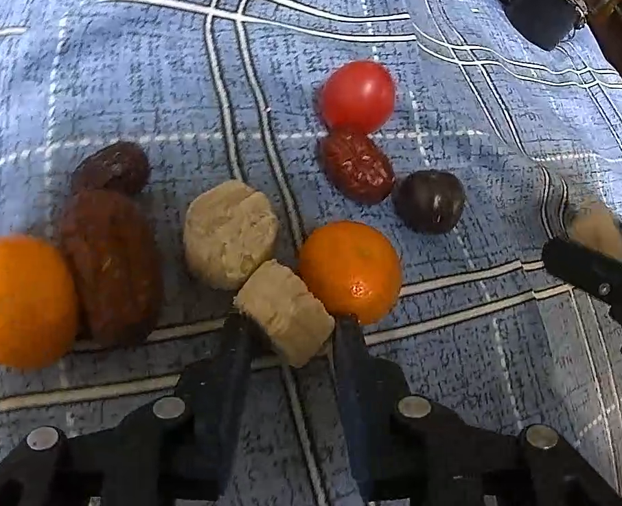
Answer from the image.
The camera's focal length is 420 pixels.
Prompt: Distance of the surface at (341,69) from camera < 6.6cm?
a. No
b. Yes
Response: a

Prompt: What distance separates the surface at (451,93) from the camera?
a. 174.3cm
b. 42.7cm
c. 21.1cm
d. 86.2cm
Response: c

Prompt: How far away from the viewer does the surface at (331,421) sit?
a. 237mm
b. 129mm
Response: b

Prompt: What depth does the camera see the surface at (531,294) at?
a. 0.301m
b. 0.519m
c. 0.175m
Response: c

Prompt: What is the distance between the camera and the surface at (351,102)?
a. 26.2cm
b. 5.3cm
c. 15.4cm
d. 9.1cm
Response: c

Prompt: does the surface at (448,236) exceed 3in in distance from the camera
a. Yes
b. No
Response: a

